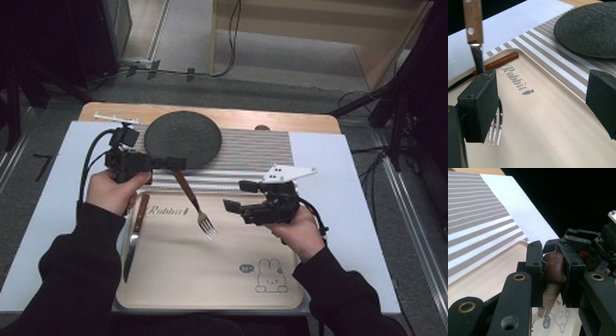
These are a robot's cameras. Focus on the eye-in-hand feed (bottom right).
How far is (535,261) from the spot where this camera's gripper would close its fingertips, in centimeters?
2.8

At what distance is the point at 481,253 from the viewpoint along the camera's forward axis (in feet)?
1.00

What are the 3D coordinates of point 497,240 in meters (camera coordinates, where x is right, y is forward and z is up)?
(-0.080, 0.353, 0.027)

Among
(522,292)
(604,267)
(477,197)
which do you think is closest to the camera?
(522,292)

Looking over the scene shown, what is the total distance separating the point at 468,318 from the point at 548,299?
55mm

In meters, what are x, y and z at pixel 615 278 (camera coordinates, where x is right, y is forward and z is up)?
(0.125, 0.224, -0.039)

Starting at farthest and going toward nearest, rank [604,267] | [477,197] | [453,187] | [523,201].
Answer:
[523,201] > [477,197] > [453,187] > [604,267]

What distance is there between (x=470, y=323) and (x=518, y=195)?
528mm

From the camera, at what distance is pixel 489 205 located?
397 mm

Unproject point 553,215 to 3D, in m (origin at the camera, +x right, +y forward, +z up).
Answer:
(0.159, 1.129, 0.273)

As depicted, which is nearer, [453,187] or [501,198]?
[453,187]

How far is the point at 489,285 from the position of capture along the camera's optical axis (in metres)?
0.28

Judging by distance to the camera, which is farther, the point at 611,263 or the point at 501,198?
the point at 501,198

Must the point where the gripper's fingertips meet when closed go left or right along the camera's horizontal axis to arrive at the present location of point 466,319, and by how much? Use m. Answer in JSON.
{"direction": "left", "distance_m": 0.033}

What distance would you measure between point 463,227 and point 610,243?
10.74 inches

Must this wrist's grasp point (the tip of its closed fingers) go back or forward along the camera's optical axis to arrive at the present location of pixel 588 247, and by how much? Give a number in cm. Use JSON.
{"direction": "forward", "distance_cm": 14.5}

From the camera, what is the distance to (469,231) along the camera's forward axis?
31.2 centimetres

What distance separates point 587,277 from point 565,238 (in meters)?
0.18

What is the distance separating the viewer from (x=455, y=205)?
32.1 cm

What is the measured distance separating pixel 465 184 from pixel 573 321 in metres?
0.44

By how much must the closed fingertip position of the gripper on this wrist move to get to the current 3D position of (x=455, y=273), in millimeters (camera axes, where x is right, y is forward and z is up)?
(-135, 138, -33)

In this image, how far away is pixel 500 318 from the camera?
0.167 ft

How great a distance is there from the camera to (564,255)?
9.2cm

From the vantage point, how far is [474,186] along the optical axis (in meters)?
0.39

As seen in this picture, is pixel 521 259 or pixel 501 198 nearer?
pixel 521 259

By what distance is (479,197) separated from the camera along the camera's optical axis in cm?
38.7

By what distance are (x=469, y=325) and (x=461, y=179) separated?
41.1cm
